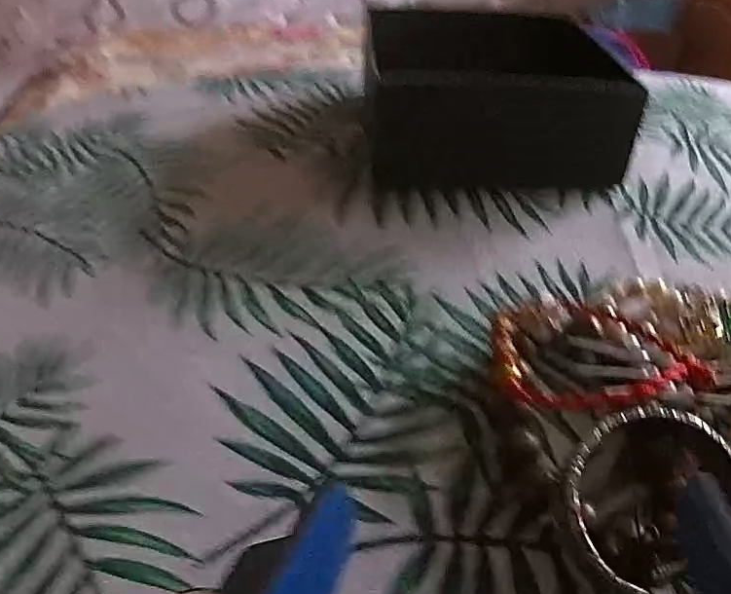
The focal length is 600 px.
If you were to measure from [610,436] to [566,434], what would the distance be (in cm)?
1.7

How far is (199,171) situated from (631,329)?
22.0cm

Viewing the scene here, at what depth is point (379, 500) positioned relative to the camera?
0.527ft

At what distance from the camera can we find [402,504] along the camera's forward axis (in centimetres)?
15.9

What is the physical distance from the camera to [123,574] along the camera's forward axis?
144 mm

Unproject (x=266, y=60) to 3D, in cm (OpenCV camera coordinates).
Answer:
(-23.1, -49.5, 119.9)

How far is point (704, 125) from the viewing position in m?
0.348

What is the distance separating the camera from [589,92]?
239 millimetres

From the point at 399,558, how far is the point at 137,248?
174mm

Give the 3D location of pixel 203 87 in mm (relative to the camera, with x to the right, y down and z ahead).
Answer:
(-115, -140, 380)

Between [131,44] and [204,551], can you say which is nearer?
[204,551]

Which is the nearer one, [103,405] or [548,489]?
[548,489]

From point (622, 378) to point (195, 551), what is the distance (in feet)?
0.437

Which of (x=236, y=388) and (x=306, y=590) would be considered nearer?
(x=306, y=590)

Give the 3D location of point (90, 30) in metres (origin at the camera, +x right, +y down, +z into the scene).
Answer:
(-1.026, -0.920, 1.815)

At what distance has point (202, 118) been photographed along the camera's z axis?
34.3 centimetres

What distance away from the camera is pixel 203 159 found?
305 mm

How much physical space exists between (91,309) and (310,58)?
109.9 cm

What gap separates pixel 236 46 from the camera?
1272 millimetres

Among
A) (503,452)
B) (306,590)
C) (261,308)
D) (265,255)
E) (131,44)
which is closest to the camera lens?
(306,590)

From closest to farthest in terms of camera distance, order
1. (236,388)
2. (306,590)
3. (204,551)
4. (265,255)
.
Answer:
1. (306,590)
2. (204,551)
3. (236,388)
4. (265,255)

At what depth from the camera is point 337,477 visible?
0.166 meters

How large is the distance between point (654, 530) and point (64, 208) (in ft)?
0.958
